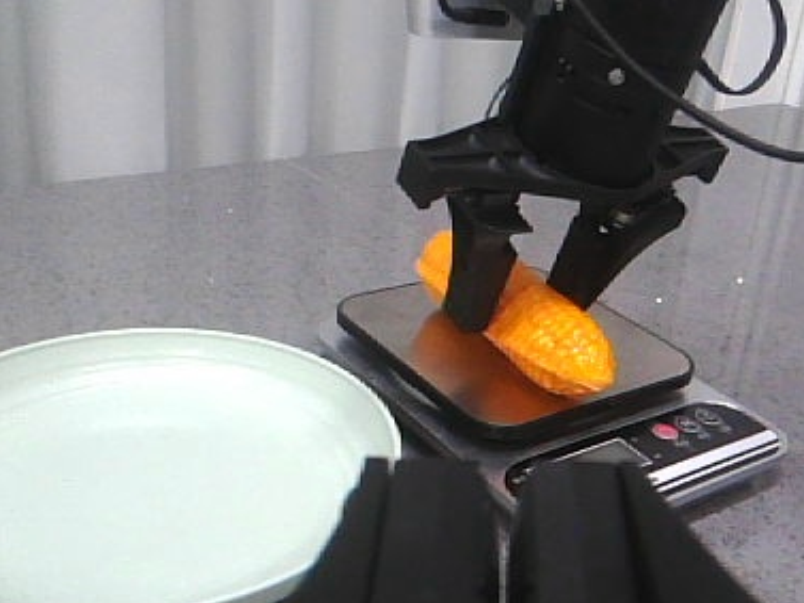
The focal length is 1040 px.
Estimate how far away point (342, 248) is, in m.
0.679
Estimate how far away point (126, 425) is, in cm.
44.9
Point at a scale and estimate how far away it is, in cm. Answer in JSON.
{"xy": [459, 397], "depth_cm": 44.9}
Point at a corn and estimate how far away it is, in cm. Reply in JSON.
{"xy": [555, 344], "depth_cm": 44.3}
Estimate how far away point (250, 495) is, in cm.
41.2
